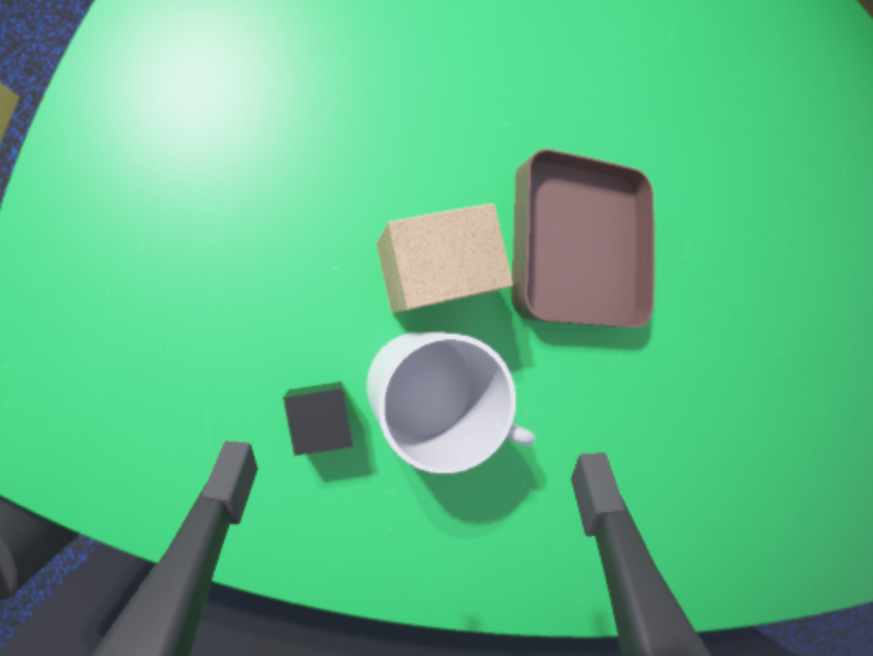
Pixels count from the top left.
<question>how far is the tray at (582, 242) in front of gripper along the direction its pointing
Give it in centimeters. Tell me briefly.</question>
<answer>About 29.5 centimetres.</answer>
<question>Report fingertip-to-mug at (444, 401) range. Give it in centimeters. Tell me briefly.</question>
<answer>That's about 25.6 centimetres.</answer>
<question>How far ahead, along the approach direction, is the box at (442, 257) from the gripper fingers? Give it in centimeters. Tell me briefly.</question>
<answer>Close to 18.9 centimetres.</answer>
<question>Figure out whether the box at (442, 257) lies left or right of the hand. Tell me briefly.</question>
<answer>Right, as far as I can tell.</answer>
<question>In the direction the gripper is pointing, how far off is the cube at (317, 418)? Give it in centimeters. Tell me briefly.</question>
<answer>It's 15.4 centimetres.</answer>
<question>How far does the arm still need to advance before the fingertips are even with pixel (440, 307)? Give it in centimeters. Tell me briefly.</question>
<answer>24.6 centimetres in the pointing direction.</answer>
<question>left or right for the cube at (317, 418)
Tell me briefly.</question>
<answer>Left, as far as I can tell.</answer>
